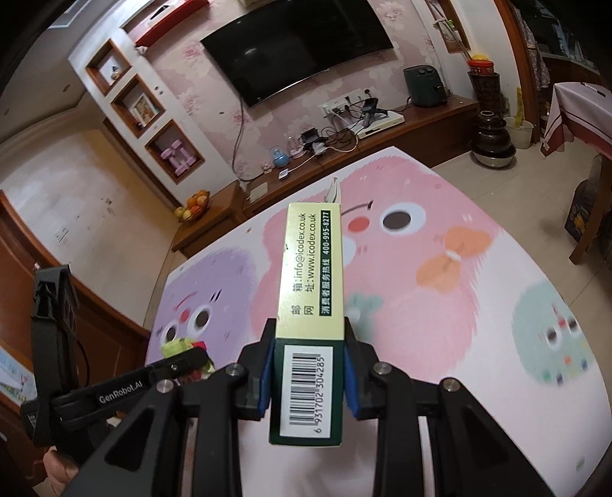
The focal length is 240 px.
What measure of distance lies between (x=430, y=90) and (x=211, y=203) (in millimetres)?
1623

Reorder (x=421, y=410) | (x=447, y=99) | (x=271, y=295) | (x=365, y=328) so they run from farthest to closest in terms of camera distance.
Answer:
(x=447, y=99)
(x=271, y=295)
(x=365, y=328)
(x=421, y=410)

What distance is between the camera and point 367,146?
1.153 m

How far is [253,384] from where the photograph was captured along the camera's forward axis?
72mm

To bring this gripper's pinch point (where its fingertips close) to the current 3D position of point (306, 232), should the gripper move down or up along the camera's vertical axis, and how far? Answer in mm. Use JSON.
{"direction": "up", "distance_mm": 53}

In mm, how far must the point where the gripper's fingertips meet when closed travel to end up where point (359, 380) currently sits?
59

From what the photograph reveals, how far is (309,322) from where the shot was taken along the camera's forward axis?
4.04 inches

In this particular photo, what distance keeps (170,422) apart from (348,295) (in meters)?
0.238

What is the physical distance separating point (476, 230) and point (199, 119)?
5.325ft

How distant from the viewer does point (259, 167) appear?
1535 millimetres

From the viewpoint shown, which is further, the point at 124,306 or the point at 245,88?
the point at 124,306

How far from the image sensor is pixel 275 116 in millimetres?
1309

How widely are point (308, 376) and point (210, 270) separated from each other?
16.74 inches

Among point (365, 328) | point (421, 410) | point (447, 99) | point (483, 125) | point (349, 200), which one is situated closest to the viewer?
point (421, 410)

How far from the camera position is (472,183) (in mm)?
1077

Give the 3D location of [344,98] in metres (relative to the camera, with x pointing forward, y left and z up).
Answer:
(1.272, -0.251, 1.108)

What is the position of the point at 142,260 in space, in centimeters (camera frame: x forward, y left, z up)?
(208.0, 177.1, 3.3)

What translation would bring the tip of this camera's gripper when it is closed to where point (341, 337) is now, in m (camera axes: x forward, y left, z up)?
(-0.030, -0.014, 0.004)

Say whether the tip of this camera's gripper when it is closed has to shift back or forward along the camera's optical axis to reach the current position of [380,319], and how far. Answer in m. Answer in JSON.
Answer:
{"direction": "forward", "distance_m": 0.101}

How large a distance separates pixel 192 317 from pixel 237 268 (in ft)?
0.416

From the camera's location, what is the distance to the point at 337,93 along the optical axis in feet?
4.103

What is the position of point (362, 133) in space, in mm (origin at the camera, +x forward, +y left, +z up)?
(1181, -323, 754)

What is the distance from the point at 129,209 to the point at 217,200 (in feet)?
5.534

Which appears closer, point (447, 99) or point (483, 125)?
point (483, 125)

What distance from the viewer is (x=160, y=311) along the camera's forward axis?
1.553ft

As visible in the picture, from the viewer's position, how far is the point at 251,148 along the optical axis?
1.430 m
